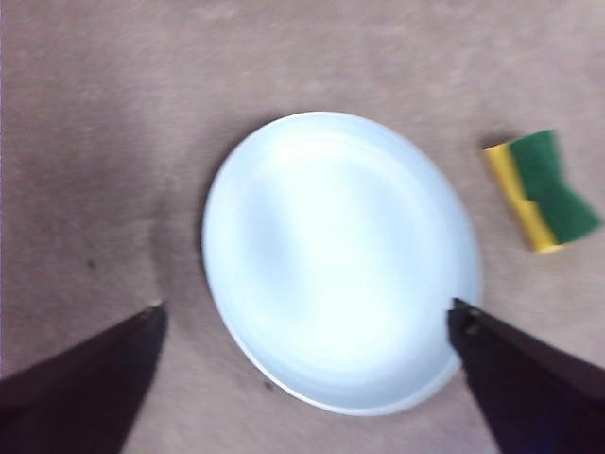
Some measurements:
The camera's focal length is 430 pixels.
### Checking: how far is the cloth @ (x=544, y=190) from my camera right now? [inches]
14.4 inches.

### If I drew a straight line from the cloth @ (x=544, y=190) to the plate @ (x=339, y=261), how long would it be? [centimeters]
Approximately 19.6 centimeters.

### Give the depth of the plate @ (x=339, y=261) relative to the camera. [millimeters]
305 millimeters.

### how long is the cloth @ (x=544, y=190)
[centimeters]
Probably 9.8 centimeters.

